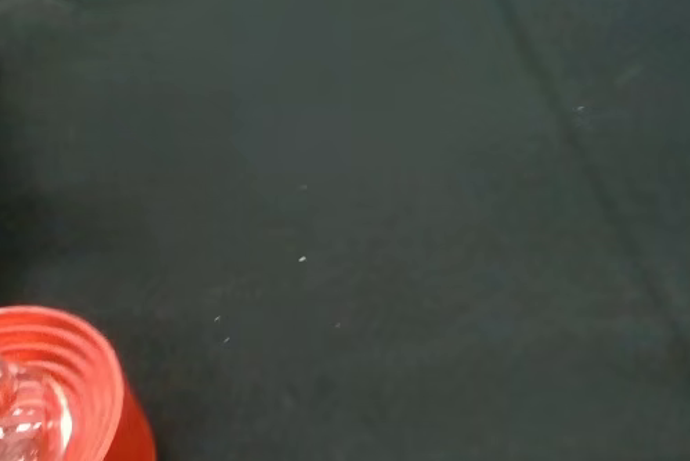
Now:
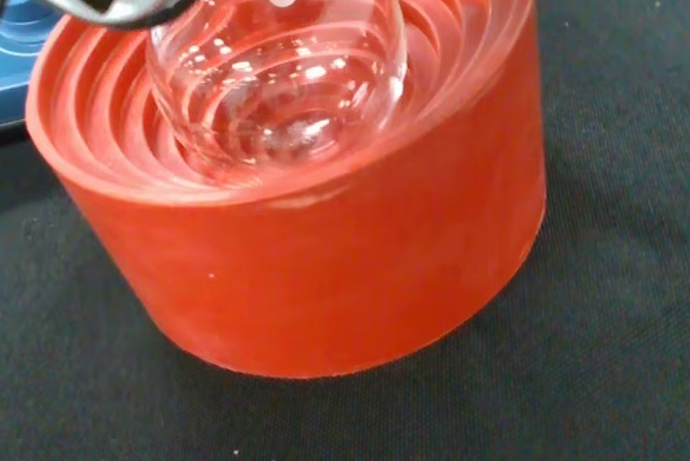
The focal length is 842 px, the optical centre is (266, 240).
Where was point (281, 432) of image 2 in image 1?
out of view
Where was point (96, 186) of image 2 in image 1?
out of view
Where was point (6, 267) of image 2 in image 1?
out of view
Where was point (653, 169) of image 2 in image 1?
[206, 460]
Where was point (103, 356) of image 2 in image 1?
out of view
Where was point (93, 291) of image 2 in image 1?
out of view
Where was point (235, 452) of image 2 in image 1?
out of view
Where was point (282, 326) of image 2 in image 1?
out of view
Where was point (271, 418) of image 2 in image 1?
out of view
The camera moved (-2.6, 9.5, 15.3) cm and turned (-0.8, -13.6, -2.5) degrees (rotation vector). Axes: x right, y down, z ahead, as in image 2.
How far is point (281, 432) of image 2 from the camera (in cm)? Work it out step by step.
Same point in image 1: out of view, so can't triangulate
Estimated depth ≈ 15.4 cm
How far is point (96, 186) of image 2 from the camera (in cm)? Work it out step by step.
Same point in image 1: out of view, so can't triangulate
Estimated depth ≈ 13.7 cm
